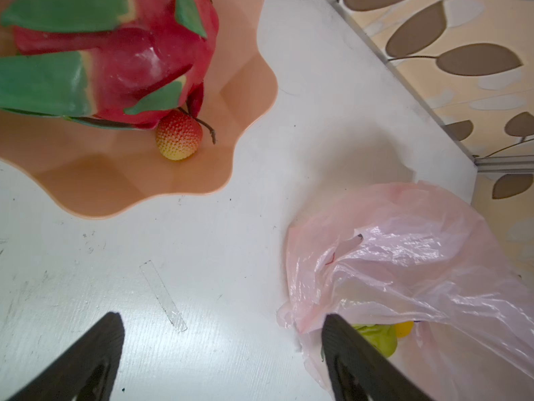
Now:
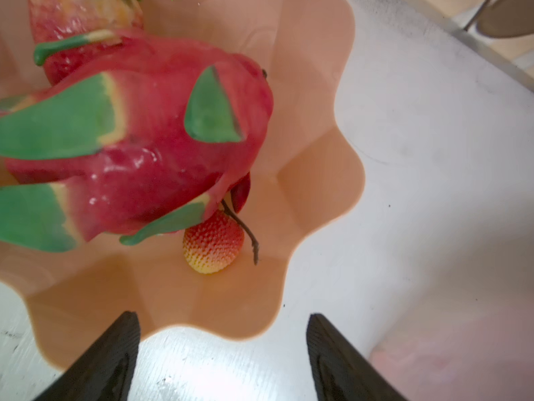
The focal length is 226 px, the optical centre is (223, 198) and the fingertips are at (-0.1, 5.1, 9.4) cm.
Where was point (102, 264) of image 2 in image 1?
[87, 161]
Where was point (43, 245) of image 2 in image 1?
[65, 108]
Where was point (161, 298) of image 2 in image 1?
[144, 179]
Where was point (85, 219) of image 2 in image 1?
[100, 87]
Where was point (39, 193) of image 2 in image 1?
[68, 59]
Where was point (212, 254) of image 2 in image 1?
[182, 140]
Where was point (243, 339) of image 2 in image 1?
[208, 192]
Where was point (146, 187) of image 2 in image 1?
[144, 68]
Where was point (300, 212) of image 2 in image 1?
[237, 116]
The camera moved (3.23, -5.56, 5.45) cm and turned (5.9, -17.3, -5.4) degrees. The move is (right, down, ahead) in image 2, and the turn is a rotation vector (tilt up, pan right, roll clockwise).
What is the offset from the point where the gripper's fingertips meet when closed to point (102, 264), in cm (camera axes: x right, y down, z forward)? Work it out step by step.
Match in image 1: (87, 161)
Lens distortion: small
Corrected for the turn = (87, 161) rotated by (-5.9, 17.3, 5.4) degrees = (171, 180)
Disparity in y = 180 − 264 = -84 px
Pixels from centre = 180 − 198 = -18 px
Depth = (focal length × move down − pixels from centre × move ahead) ÷ disparity = (226 × (-5.56) − (-18) × 5.45) ÷ (-84) = (-1256.56 − (-98.1)) ÷ (-84) = -1158.46 ÷ (-84) = 13.8 cm
Right of the camera ≈ -7.4 cm
Down from the camera ≈ 3.8 cm
From the fingertips = (right, down, depth) − fingertips = (-7.4, 3.8, 13.8) − (-0.1, 5.1, 9.4) = (-7.3, -1.3, 4.4) cm
Between the fingers? no
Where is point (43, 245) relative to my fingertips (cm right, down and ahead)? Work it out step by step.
Match in image 1: (65, 108)
Lens distortion: small
Corrected for the turn = (65, 108) rotated by (-5.9, 17.3, 5.4) degrees = (161, 135)
Disparity in x = 161 − 43 = 118 px
Pixels from centre = 161 − 223 = -62 px
Depth = (focal length × move right − pixels from centre × move ahead) ÷ disparity = (226 × 3.23 − (-62) × 5.45) ÷ 118 = (729.98 − (-337.9)) ÷ 118 = 1067.88 ÷ 118 = 9.0 cm
Right of the camera = (x − centre x) × depth ÷ focal length = (43 − 223) × 9.0 ÷ 226 = -7.2 cm
Down from the camera = (y − centre y) × depth ÷ focal length = (245 − 198) × 9.0 ÷ 226 = 1.9 cm
From the fingertips = (right, down, depth) − fingertips = (-7.2, 1.9, 9.0) − (-0.1, 5.1, 9.4) = (-7.1, -3.2, -0.4) cm
Between the fingers? no
